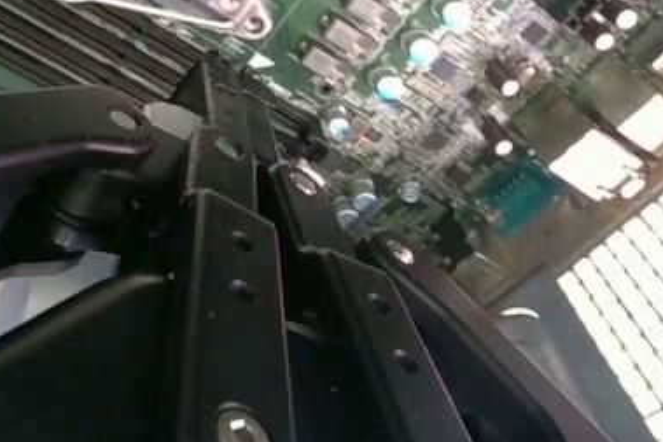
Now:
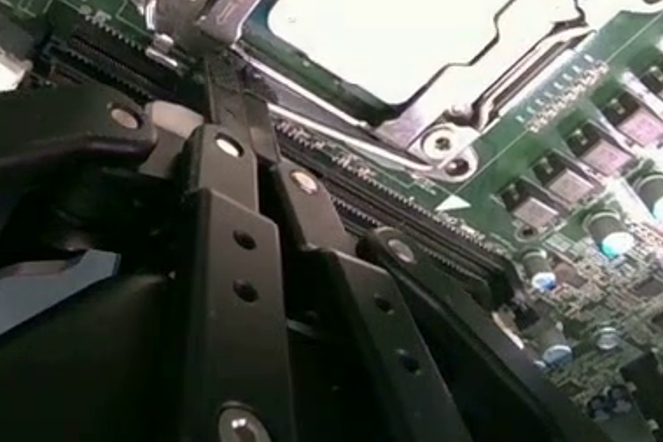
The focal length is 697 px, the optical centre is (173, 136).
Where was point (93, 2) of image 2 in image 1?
out of view
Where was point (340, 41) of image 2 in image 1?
out of view
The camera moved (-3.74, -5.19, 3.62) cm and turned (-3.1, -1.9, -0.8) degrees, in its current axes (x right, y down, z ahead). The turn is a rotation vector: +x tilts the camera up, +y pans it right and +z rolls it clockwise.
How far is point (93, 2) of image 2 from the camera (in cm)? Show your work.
In image 1: out of view, so can't triangulate
Depth: about 15.1 cm
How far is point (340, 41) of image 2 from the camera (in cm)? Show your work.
In image 1: out of view, so can't triangulate
Depth: about 14.5 cm
